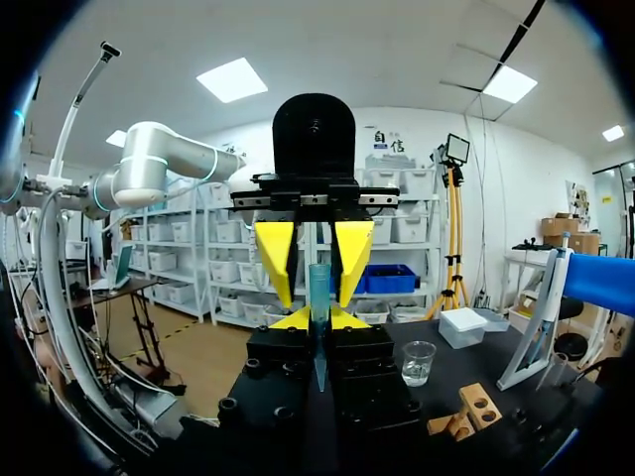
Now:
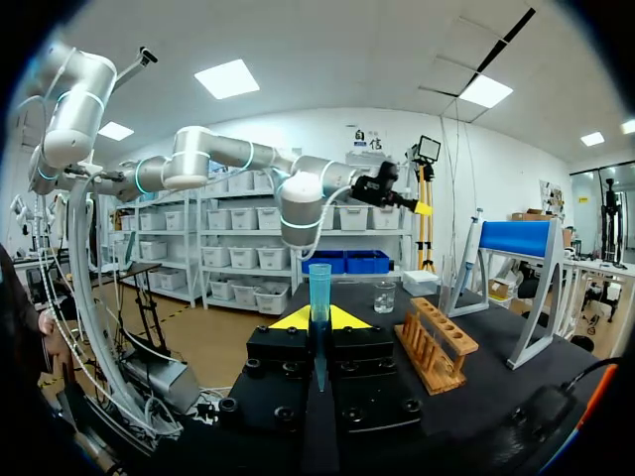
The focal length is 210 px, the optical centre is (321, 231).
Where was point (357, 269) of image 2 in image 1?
[379, 288]
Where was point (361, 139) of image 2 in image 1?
[381, 141]
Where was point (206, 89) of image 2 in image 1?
[211, 92]
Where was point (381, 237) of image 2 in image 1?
[406, 251]
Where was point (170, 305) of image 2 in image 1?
[177, 320]
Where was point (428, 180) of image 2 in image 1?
[456, 185]
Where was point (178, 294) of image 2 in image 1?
[186, 308]
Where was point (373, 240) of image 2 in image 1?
[398, 255]
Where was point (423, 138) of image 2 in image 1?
[450, 136]
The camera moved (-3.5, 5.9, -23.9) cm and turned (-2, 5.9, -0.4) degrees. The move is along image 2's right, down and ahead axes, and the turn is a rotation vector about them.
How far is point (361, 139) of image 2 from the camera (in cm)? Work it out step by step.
Same point in image 1: (381, 141)
Lens distortion: too large to triangulate
Depth ~ 250.6 cm
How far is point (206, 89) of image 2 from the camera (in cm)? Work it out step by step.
Same point in image 1: (211, 92)
Lens distortion: too large to triangulate
Depth ~ 181.1 cm
